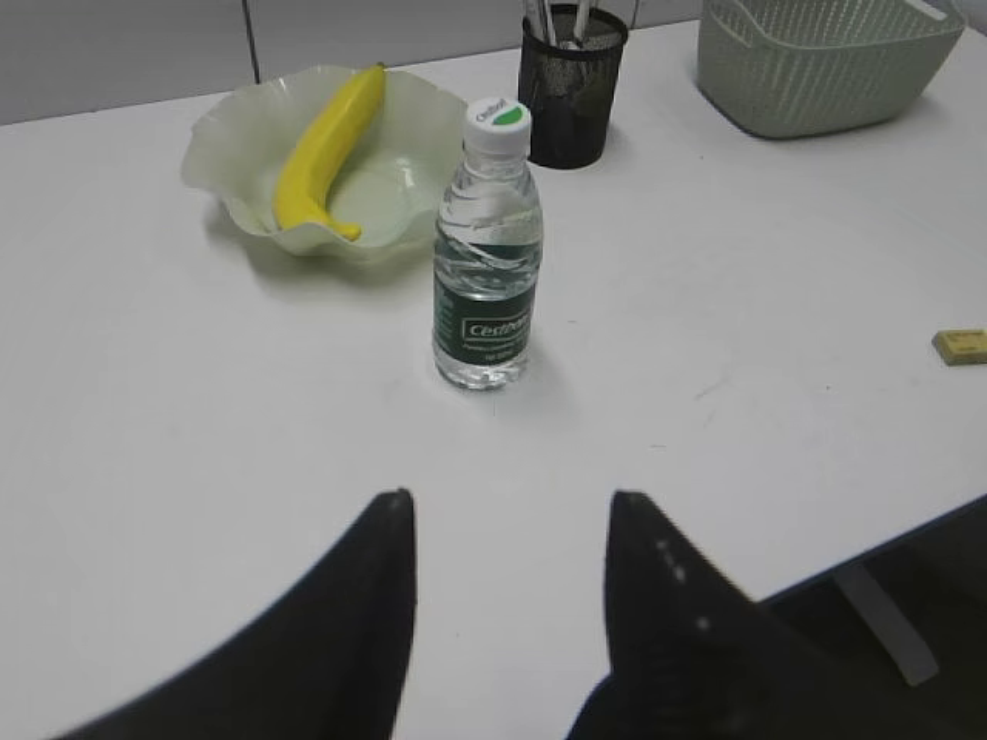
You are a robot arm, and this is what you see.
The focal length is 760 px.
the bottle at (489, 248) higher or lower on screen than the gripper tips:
higher
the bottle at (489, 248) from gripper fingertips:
268 millimetres
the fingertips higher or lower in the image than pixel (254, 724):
higher
